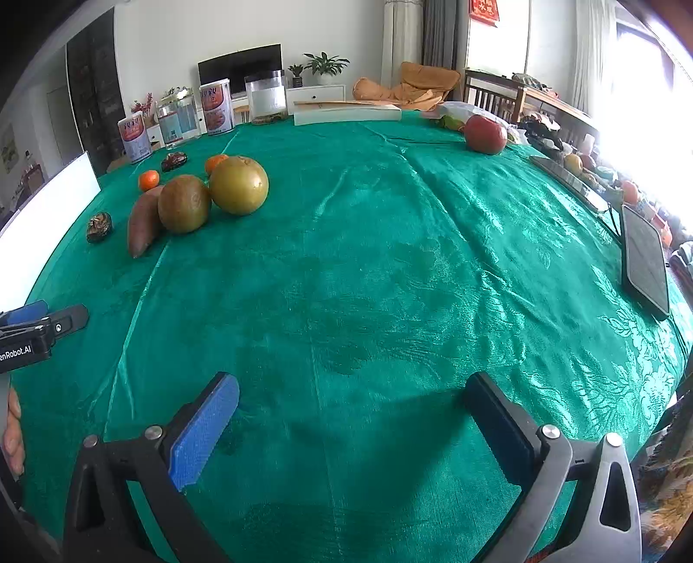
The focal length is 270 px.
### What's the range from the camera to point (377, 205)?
205 mm or so.

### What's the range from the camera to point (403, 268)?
157 mm or so.

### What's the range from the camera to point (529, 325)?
128 mm or so.

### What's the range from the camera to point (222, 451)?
89 mm or so.

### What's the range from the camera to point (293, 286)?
148 mm or so.

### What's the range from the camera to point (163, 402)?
100 mm or so.

